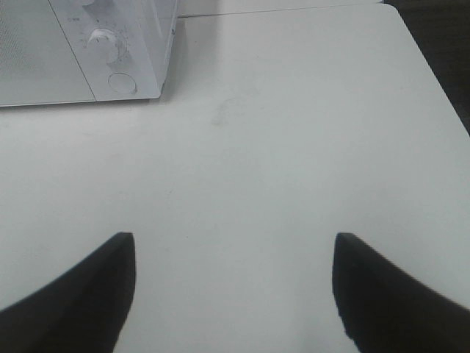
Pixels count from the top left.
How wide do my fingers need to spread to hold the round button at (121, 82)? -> approx. 3.6 centimetres
